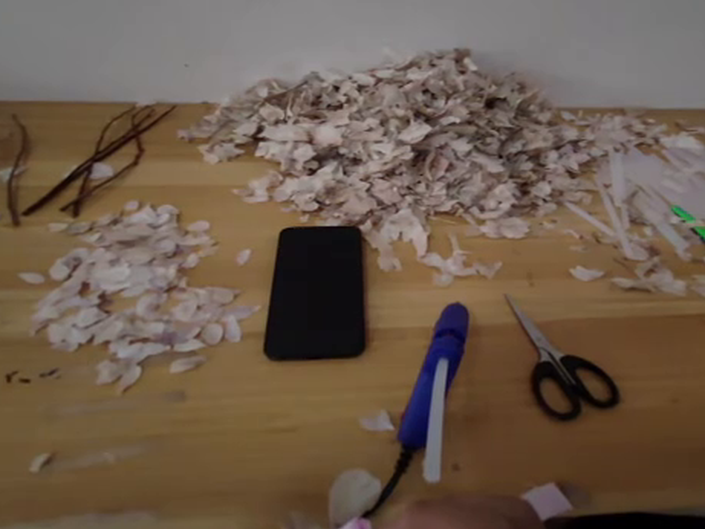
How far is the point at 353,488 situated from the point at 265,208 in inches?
14.00

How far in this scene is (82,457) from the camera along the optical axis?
1.254 feet

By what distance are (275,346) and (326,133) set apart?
276 mm

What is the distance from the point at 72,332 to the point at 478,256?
35.5 centimetres

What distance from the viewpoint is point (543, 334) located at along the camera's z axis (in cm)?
41.9

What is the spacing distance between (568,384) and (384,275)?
0.189 m

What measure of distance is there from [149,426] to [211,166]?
13.36 inches

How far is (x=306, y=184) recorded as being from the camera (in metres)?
0.513

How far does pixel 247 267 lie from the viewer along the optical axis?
0.475 meters

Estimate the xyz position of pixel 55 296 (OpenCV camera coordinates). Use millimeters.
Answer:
(-250, 31, 458)

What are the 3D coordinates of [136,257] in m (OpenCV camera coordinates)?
(-0.193, -0.012, 0.470)

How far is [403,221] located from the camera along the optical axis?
48.0cm

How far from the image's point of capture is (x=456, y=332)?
0.346 m

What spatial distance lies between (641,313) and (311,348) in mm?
289

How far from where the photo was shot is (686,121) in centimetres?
59.6

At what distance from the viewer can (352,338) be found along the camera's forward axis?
0.413 meters

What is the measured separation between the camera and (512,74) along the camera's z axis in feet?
1.824

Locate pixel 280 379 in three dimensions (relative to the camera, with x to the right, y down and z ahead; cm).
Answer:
(-5.2, 11.3, 40.8)
